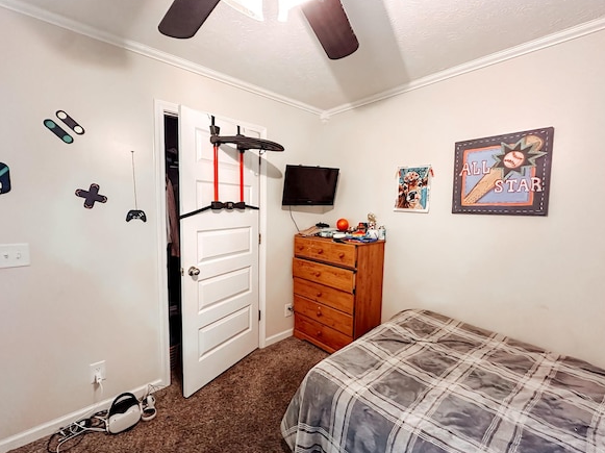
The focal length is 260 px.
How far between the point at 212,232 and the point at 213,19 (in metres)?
1.35

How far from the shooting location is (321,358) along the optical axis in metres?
2.38

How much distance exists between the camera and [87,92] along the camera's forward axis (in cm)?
153

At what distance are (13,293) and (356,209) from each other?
2.53 m

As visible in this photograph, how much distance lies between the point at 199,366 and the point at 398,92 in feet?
9.08

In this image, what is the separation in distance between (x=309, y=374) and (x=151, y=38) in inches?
86.3

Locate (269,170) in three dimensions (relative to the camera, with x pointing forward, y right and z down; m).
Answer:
(2.43, -0.32, -0.53)

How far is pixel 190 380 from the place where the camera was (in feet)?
6.13

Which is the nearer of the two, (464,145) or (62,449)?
(62,449)

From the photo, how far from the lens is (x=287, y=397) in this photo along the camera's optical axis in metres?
1.89

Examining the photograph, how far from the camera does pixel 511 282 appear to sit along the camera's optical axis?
1781 millimetres

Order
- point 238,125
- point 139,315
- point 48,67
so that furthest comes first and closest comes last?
point 238,125, point 139,315, point 48,67

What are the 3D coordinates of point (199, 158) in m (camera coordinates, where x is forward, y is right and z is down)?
(1.87, -0.75, -0.49)

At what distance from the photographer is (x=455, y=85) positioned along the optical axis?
77.8 inches

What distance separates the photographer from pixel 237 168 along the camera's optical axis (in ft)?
7.06

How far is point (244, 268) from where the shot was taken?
231 cm

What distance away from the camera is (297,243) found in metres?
2.65

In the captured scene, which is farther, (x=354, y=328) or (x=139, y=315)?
(x=354, y=328)

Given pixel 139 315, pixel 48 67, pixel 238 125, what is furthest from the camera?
pixel 238 125

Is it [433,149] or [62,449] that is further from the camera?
[433,149]

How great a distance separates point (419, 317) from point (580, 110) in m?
1.60

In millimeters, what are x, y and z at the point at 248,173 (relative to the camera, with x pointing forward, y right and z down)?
(2253, -476, -466)

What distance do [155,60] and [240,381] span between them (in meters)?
2.44
